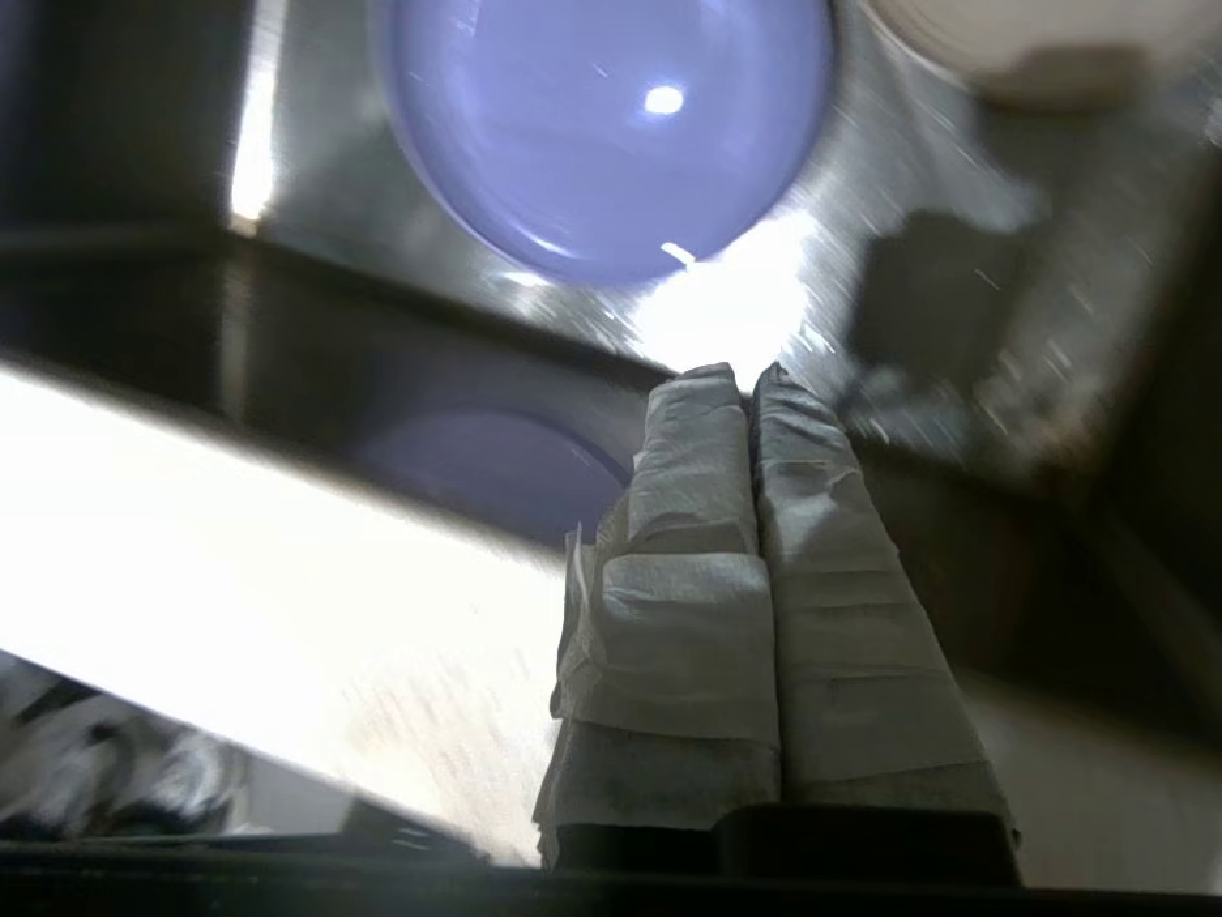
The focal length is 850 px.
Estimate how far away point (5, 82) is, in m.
0.33
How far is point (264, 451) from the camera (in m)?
0.24
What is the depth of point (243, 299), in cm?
38.1
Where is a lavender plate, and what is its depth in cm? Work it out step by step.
Location: (611, 115)
Edges: (400, 132), (817, 132)
Apparent size = 817 - 400 = 417 px
Physical size ≈ 18.8 cm
Distance from the camera = focal length × physical size / apparent size = 850 × 18.8 / 417 = 38.3 cm
